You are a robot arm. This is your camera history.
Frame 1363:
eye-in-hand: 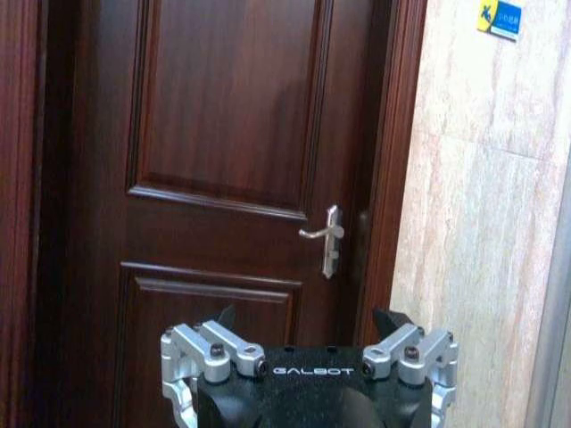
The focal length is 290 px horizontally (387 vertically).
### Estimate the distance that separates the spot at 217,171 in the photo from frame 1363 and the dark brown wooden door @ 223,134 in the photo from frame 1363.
I get 2.9 inches.

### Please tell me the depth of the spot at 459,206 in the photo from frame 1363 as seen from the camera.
It's roughly 31.0 inches from the lens.

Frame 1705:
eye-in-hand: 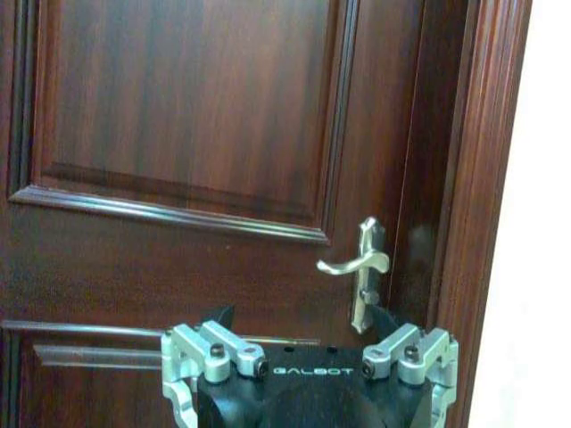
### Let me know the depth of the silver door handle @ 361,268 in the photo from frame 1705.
Looks like 19.7 inches.

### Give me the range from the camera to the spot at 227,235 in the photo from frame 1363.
I'd estimate 30.7 inches.

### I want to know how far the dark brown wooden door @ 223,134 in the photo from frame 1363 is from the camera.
Depth: 29.9 inches.

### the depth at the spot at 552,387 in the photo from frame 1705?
Somewhere near 19.4 inches.

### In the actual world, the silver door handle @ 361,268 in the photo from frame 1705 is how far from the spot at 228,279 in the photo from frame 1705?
8.8 inches

